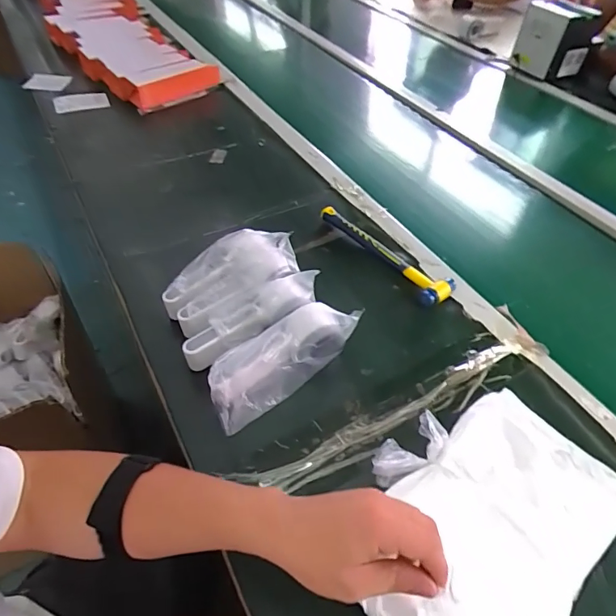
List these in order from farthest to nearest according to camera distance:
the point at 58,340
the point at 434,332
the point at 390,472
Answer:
the point at 58,340, the point at 434,332, the point at 390,472

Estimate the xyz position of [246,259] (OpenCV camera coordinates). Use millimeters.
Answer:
(-80, -64, 588)

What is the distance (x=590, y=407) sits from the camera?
1.696 ft

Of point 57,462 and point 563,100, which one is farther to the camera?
point 563,100

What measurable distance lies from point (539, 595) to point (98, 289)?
1688 mm

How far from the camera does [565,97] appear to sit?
107.8 centimetres

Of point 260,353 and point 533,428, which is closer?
point 533,428

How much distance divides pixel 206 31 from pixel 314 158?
84.0 cm

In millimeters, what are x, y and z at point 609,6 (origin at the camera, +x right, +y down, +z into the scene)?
(933, -931, 1386)

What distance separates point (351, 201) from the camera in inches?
31.21

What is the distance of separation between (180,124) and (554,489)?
95.0 centimetres

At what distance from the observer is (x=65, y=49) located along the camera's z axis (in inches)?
45.26

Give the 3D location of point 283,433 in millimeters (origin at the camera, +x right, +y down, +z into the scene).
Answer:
(-27, 138, 493)

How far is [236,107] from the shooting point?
3.322 ft

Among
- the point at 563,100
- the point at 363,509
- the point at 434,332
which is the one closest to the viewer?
the point at 363,509

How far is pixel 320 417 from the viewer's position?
0.510m

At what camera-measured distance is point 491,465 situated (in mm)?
409

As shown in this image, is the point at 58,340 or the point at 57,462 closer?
the point at 57,462

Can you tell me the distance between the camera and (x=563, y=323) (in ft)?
3.504

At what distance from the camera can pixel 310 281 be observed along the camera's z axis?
54.2 centimetres

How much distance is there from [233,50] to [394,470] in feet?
4.358

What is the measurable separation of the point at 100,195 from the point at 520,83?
3.416 feet

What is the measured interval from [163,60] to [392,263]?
84.3 cm
